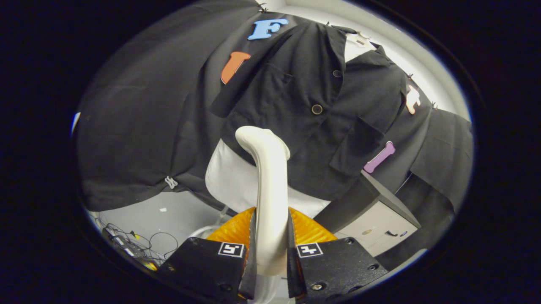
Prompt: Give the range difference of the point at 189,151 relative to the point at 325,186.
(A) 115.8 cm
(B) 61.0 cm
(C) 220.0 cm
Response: (B) 61.0 cm

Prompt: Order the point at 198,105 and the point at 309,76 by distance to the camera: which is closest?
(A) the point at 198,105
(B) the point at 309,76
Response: (B) the point at 309,76

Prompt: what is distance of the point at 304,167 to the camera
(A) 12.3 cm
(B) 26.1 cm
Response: (B) 26.1 cm

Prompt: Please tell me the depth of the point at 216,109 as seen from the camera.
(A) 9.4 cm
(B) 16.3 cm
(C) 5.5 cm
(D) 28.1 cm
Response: (D) 28.1 cm

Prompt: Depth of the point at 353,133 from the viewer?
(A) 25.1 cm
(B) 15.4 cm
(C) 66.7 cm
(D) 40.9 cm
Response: (A) 25.1 cm

